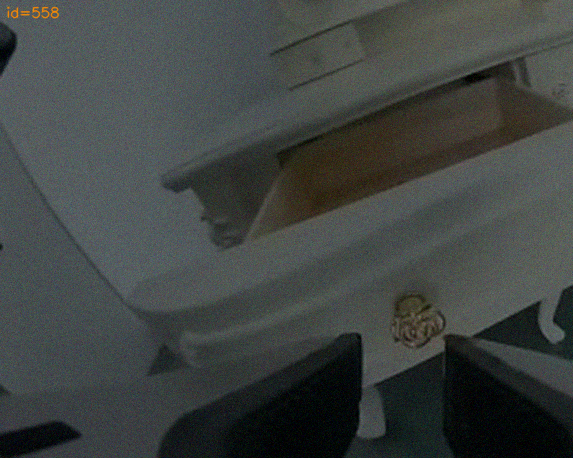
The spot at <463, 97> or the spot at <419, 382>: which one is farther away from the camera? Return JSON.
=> {"result": "spot at <419, 382>"}
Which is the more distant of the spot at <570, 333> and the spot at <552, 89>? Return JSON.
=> {"result": "spot at <570, 333>"}
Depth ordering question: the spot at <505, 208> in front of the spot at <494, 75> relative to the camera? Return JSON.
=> {"result": true}
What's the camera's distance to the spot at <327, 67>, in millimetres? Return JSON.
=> {"result_mm": 585}
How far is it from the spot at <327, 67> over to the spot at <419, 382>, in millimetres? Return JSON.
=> {"result_mm": 777}
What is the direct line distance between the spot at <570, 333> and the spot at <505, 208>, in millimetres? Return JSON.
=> {"result_mm": 743}
